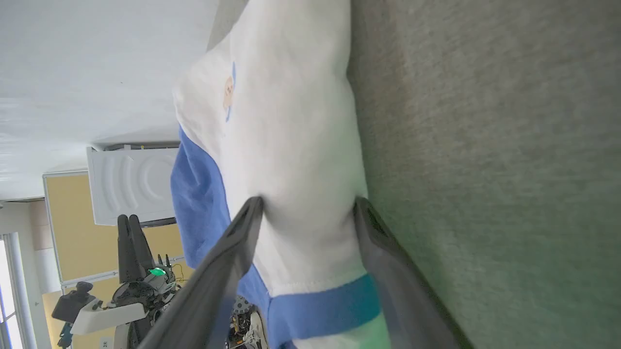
### What's the distance from my viewpoint to the surface at (544, 171)? [centimeters]
6.4

### What's the distance from my viewpoint to the surface at (482, 217)? [centimeters]
7.8

### What's the distance from my viewpoint to the surface at (479, 217)? [centimeters]
7.9

### What's the distance from my viewpoint to the surface at (395, 169)? [centimeters]
10.4

### What's the distance from my viewpoint to the surface at (459, 278)? [centimeters]
8.8

### What's the distance from my viewpoint to the surface at (490, 270)? [centimeters]
7.9

